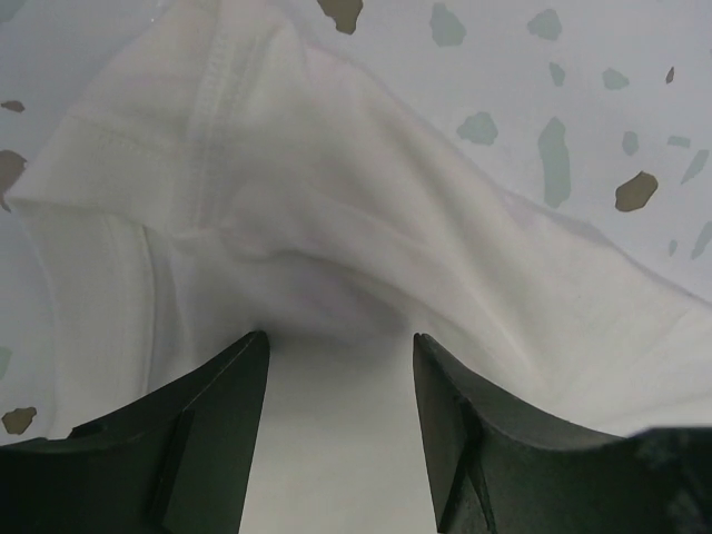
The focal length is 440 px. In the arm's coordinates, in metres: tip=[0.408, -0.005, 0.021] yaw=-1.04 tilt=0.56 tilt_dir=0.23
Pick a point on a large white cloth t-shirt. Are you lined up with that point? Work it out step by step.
Large white cloth t-shirt: pixel (234, 184)
Going straight down, the gripper lands at: (334, 328)
Gap right in the image ≈ -0.031 m
Gap up in the image ≈ 0.053 m
Image right, in the arm's axes = (cos(yaw), sin(yaw)) = (cos(-1.04), sin(-1.04)) = (0.506, -0.862)
Image up, in the arm's axes = (-sin(yaw), cos(yaw)) = (0.862, 0.506)
Move = gap right × image right + gap up × image up = -0.031 × (0.506, -0.862) + 0.053 × (0.862, 0.506) = (0.030, 0.054) m
Target = tip + move = (0.408, -0.005) + (0.030, 0.054) = (0.438, 0.049) m
Distance to move = √(0.030² + 0.054²) = 0.062 m
Lined up (within 0.02 m)? 0.062 ≥ 0.02, so no
